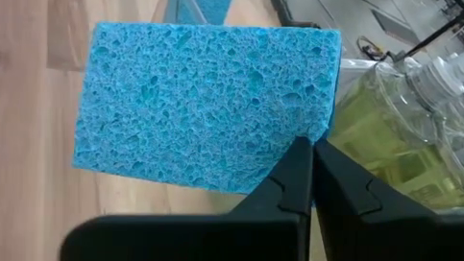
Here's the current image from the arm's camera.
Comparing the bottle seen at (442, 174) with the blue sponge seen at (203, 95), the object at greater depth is the bottle.
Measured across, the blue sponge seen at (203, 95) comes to 2.5 in.
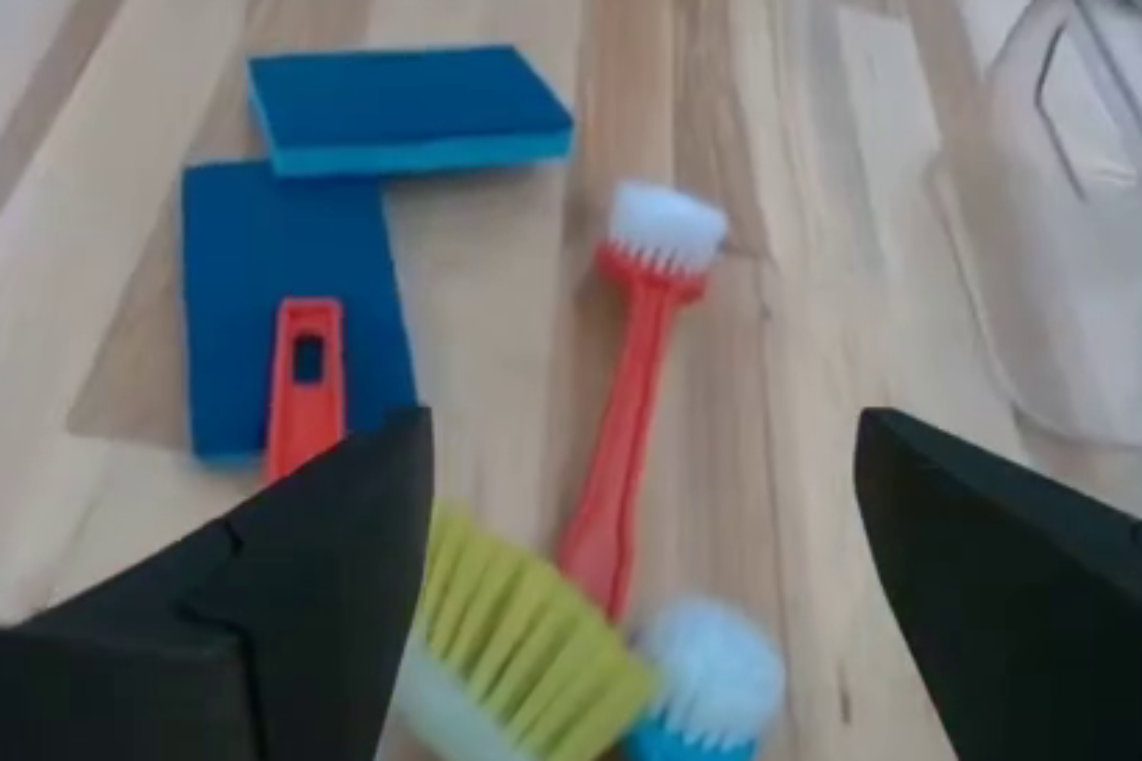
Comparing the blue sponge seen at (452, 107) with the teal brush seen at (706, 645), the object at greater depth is the blue sponge.
